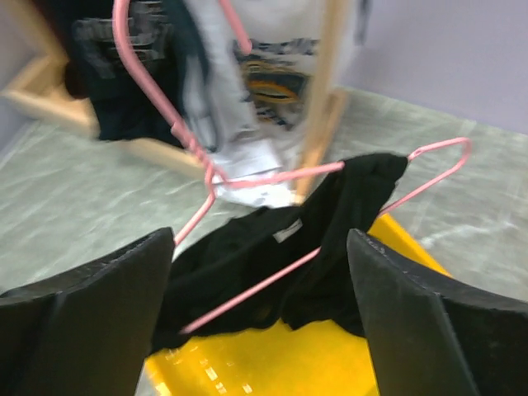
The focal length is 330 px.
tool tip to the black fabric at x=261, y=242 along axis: 0.047 meters
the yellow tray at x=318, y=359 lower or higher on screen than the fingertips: Lower
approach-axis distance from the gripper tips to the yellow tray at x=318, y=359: 0.030 meters
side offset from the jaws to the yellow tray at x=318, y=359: Right 0.070 meters
